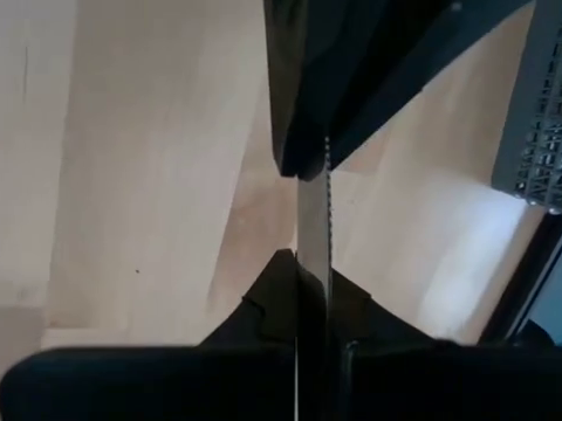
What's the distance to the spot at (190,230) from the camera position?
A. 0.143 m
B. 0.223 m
B
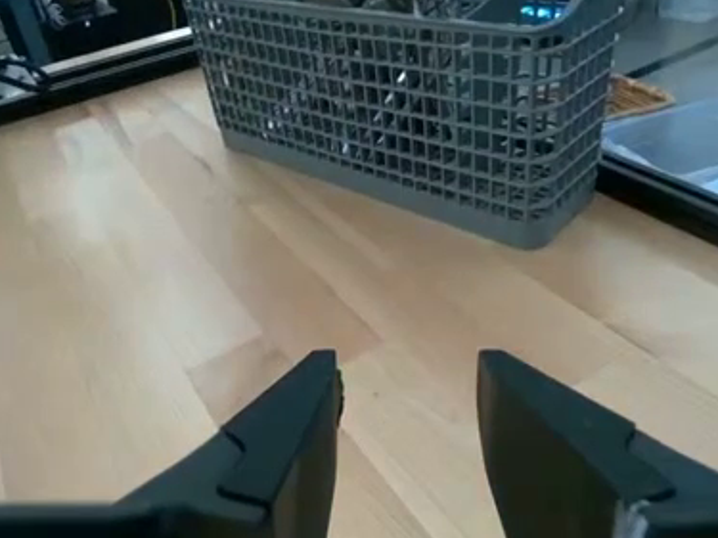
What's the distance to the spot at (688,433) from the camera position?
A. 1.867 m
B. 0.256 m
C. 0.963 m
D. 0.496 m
B
